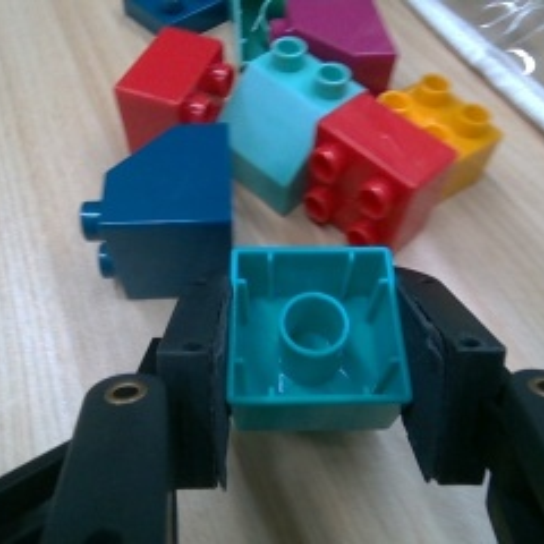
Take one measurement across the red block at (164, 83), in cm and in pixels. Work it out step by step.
Real span ≈ 3.2 cm
Endpoints: (118, 101), (222, 62)
Apparent span = √((222 - 118)² + (101 - 62)²) = 111 px
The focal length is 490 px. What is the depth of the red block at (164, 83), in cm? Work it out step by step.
Depth = focal length × real span / apparent span = 490 × 3.2 / 111 = 14.1 cm
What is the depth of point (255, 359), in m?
0.09
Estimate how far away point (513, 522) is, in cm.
6.3
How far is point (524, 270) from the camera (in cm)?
14.0
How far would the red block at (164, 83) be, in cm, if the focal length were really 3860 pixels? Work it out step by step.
Depth = focal length × real span / apparent span = 3860 × 3.2 / 111 = 111.3 cm
